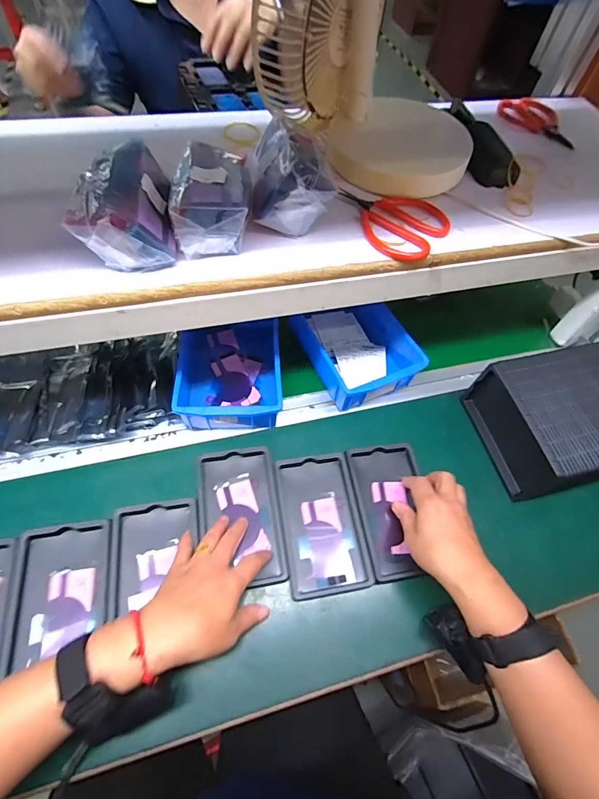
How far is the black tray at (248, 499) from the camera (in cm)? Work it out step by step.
Edge pixels: (234, 450), (254, 587)
Real span parallel to the image plane ≈ 16.3 cm
Span in pixels = √((254 − 234)² + (587 − 450)²) = 138 px
Focal length ≈ 390 px
Distance = focal length × real span / span in pixels = 390 × 16.3 / 138 = 46.1 cm
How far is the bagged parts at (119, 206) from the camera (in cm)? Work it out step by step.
Edge pixels: (130, 140), (130, 272)
Real span parallel to the image plane ≈ 11.5 cm
Span in pixels = 272 − 140 = 132 px
Distance = focal length × real span / span in pixels = 390 × 11.5 / 132 = 34.0 cm
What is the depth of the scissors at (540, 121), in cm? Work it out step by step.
Edge pixels: (496, 109), (573, 144)
Real span parallel to the image plane ≈ 11.9 cm
Span in pixels = √((573 − 496)² + (144 − 109)²) = 85 px
Distance = focal length × real span / span in pixels = 390 × 11.9 / 85 = 54.6 cm
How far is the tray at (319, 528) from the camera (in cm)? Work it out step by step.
Edge pixels: (306, 457), (334, 594)
Real span parallel to the image plane ≈ 16.9 cm
Span in pixels = √((334 − 306)² + (594 − 457)²) = 140 px
Distance = focal length × real span / span in pixels = 390 × 16.9 / 140 = 47.1 cm
